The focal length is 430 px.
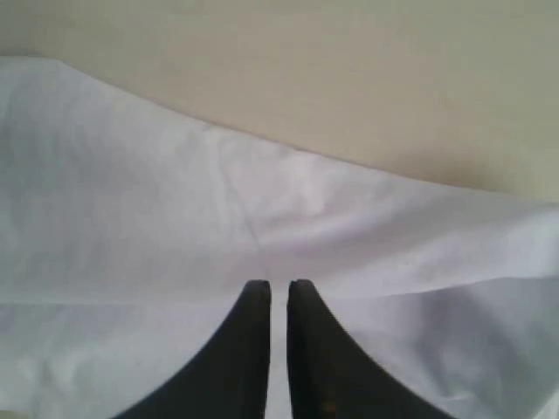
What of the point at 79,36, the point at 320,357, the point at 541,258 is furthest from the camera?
the point at 79,36

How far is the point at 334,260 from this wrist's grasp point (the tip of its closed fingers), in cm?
10.2

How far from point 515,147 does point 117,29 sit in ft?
0.694

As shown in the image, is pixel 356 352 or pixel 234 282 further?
pixel 234 282

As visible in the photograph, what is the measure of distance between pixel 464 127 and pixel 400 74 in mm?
39

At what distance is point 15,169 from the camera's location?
25.6cm

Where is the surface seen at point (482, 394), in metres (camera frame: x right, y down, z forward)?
(0.096, 0.095, 0.205)

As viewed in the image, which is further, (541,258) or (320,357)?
(541,258)

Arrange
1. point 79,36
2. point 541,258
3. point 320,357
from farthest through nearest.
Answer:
point 79,36 → point 541,258 → point 320,357

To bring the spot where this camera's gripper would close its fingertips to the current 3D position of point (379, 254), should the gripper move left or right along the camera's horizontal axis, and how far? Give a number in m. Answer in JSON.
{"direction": "right", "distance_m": 0.051}

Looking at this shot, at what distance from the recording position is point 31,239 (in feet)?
0.833

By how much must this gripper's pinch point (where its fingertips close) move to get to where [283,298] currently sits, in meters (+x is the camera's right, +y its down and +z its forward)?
(0.003, 0.024, 0.105)

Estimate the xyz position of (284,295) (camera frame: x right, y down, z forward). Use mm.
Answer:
(3, 53, 225)

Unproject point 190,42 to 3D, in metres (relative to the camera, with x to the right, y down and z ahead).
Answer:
(-0.046, -0.080, 0.229)

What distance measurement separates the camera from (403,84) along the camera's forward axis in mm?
206

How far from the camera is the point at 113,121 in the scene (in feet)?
0.792

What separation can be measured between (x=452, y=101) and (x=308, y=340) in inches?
6.13

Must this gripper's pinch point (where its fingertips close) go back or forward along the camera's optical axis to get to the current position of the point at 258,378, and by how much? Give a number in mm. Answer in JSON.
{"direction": "back", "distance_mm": 47}

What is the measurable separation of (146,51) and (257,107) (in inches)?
2.76

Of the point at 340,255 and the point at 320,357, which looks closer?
the point at 320,357

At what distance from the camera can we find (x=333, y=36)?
0.697 ft

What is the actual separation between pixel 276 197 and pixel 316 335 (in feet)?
0.455

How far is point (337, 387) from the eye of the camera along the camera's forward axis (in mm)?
69

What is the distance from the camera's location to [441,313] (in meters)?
0.209

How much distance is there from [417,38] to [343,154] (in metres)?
0.063

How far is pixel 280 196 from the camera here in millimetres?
222

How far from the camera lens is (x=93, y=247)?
0.247m
